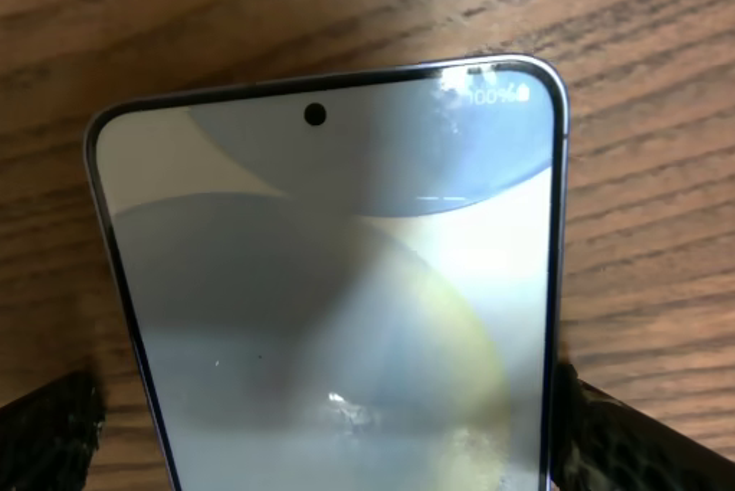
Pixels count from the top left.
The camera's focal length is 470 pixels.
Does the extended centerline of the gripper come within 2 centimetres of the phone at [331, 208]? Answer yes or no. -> no
